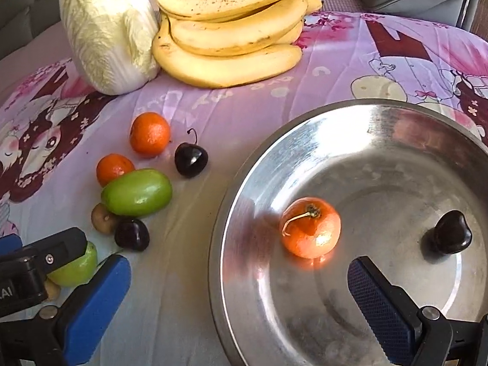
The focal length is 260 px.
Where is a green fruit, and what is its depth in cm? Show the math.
Location: (143, 191)
Opposite edges: (130, 171), (143, 215)
Apparent size = √((143 − 130)² + (215 − 171)²) = 46 px
Physical size ≈ 3.4 cm
Depth = focal length × physical size / apparent size = 260 × 3.4 / 46 = 19.2 cm
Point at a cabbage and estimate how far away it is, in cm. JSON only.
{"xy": [105, 11], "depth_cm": 19.2}
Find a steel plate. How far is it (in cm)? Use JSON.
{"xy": [392, 165], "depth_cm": 18.2}
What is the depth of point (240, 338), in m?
0.116
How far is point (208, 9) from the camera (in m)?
0.226
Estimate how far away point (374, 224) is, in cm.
16.3
